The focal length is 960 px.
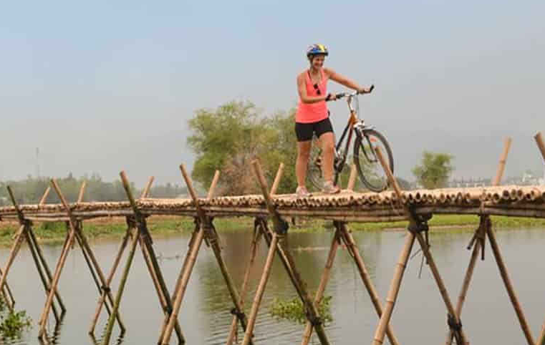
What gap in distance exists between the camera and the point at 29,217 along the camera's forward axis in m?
18.8

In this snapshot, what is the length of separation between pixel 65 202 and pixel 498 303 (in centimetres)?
919

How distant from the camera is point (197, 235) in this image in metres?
14.4

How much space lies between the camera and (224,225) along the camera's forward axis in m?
62.7

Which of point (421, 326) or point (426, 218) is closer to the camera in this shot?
point (426, 218)

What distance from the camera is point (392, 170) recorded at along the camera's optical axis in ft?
40.5

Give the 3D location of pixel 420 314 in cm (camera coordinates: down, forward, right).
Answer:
(277, 1885, 287)

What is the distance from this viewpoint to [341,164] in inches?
526

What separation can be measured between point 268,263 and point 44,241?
4519 cm

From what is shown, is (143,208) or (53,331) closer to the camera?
(143,208)

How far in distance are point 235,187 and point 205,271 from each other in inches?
1623

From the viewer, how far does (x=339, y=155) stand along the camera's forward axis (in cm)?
1342

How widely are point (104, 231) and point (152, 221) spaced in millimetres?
3668

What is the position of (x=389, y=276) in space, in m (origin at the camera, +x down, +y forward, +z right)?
(2.80, 25.96, 3.11)

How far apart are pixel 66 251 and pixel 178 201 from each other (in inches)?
164

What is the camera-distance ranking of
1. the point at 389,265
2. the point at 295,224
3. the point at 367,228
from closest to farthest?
the point at 295,224
the point at 389,265
the point at 367,228

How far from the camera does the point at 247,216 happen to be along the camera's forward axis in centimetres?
1354

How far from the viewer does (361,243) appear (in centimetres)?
4191

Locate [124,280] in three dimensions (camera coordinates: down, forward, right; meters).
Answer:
(1.86, 16.35, -2.54)

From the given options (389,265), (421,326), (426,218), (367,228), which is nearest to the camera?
(426,218)

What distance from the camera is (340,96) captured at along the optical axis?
12831mm

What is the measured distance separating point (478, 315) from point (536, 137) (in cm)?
1049

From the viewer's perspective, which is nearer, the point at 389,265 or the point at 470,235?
the point at 389,265
